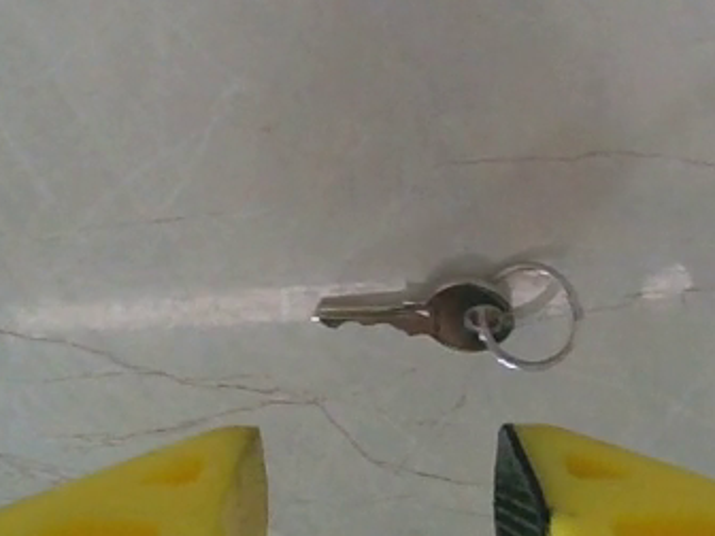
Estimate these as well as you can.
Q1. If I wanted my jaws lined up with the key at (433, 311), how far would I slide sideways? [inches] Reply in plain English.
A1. The arm's lateral step to align the jaws with the key at (433, 311) is 0.3 inches right.

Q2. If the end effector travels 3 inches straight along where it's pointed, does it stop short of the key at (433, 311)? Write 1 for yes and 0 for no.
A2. 0

